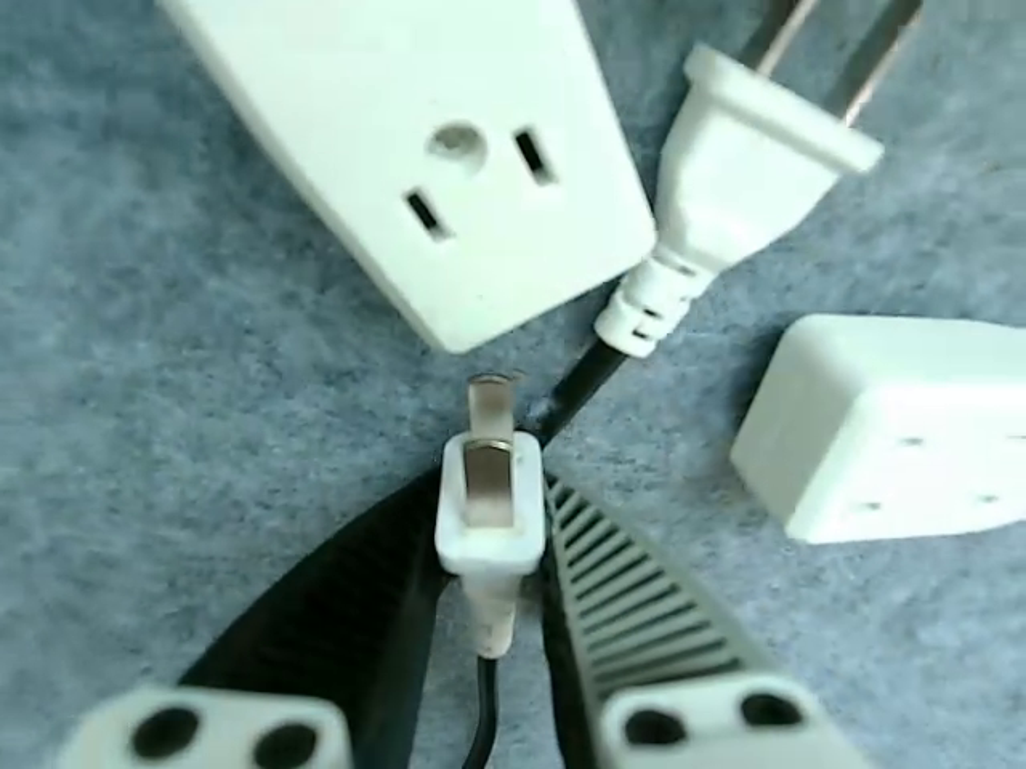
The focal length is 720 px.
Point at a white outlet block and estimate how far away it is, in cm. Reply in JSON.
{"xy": [885, 425], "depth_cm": 10.4}
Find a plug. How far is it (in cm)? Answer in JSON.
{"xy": [489, 527], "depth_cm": 10.9}
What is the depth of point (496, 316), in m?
0.089
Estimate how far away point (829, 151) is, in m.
0.094
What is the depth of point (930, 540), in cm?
15.2
